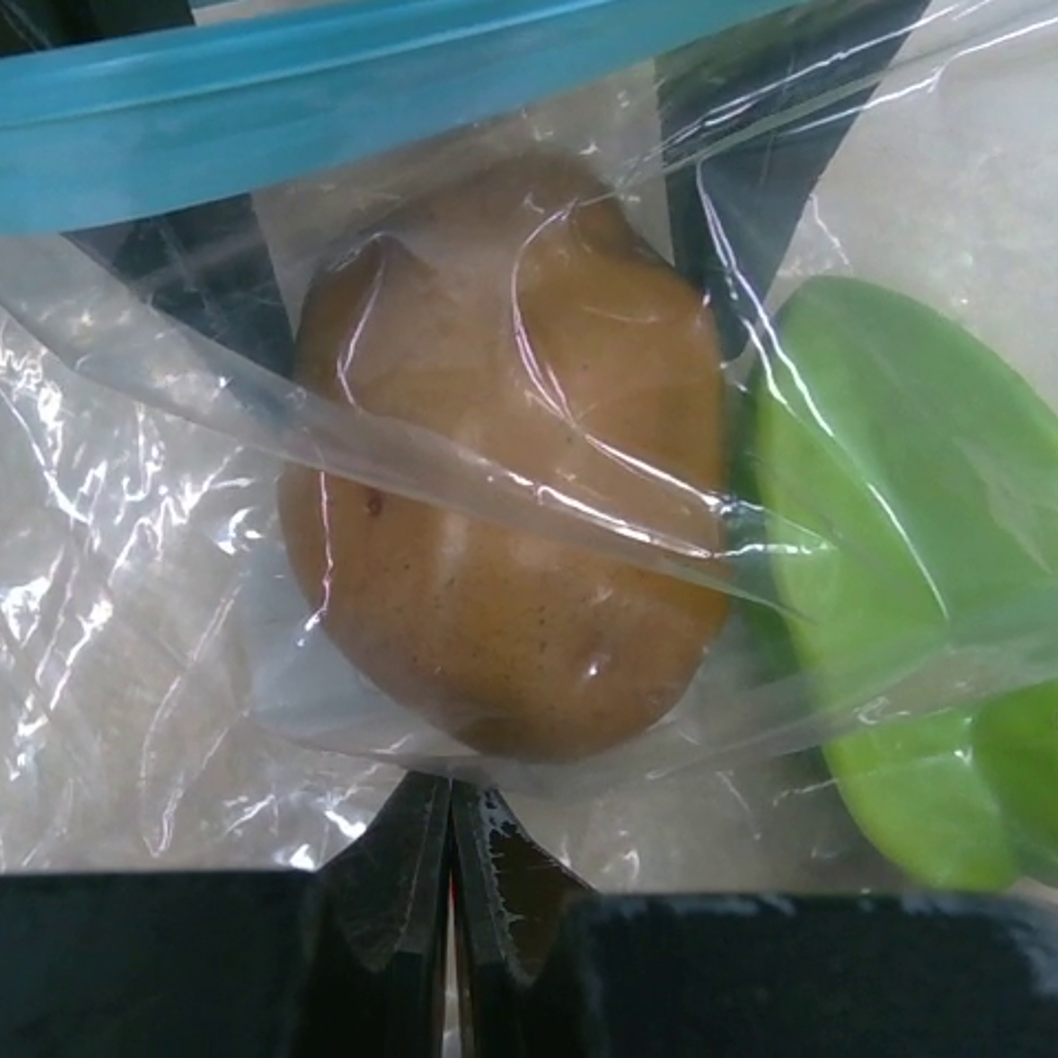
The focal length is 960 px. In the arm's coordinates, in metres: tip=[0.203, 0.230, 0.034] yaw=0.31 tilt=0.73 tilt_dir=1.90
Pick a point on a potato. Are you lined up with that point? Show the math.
Potato: pixel (503, 325)
Where the gripper would land, going straight down: (452, 737)
Gap right in the image ≈ 0.008 m
Gap up in the image ≈ 0.060 m
Image right, in the arm's axes = (cos(yaw), sin(yaw)) = (cos(0.31), sin(0.31)) = (0.952, 0.305)
Image up, in the arm's axes = (-sin(yaw), cos(yaw)) = (-0.305, 0.952)
Move = gap right * image right + gap up * image up = 0.008 * (0.952, 0.305) + 0.060 * (-0.305, 0.952) = (-0.011, 0.060) m
Target = tip + move = (0.203, 0.230) + (-0.011, 0.060) = (0.192, 0.290) m
Distance to move = sqrt((-0.011)^2 + 0.060^2) = 0.061 m
Lined up (within 0.02 m)? 0.061 >= 0.02, so no
